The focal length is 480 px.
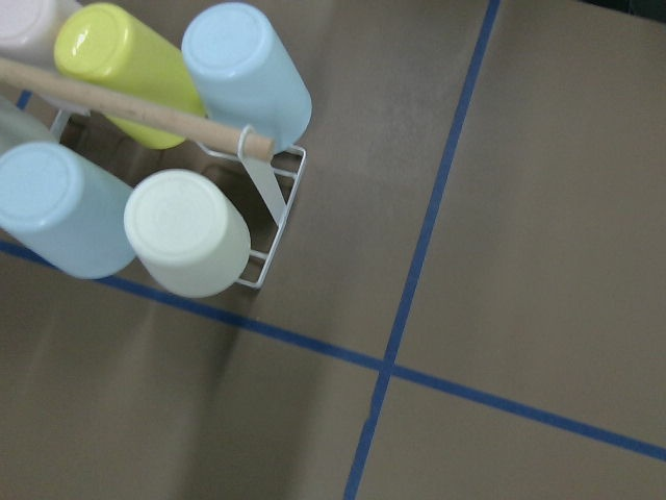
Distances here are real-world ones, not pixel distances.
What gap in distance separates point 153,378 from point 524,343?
31.4 cm

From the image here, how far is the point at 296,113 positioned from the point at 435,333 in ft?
0.704

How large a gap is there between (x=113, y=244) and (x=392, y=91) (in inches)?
11.19

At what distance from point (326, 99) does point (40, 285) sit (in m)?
0.305

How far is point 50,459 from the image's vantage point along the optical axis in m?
0.389

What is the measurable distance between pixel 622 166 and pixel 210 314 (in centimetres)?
39.3

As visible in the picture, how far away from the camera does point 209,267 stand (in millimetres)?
284

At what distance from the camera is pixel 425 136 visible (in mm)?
446

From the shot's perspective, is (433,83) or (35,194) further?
(433,83)

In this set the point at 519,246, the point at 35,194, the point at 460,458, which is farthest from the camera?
the point at 519,246

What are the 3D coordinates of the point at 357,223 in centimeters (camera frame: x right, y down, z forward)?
(2.1, -2.2, 42.9)

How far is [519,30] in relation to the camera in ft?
1.530

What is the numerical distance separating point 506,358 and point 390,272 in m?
0.120

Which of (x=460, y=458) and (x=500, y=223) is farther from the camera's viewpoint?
(x=500, y=223)

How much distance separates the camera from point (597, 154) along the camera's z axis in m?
0.441

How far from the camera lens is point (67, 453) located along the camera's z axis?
0.390 meters

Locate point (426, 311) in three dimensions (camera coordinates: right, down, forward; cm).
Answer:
(7.9, 5.4, 41.3)

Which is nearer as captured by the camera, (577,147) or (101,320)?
(101,320)

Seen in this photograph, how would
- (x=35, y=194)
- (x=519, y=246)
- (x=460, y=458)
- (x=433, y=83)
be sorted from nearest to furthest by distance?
(x=35, y=194) → (x=460, y=458) → (x=519, y=246) → (x=433, y=83)

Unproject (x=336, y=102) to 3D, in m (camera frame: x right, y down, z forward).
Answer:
(0.002, -0.137, 0.453)

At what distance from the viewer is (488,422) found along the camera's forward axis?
0.394m

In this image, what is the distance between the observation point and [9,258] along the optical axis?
0.423m

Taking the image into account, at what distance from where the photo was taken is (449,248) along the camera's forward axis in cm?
42.4
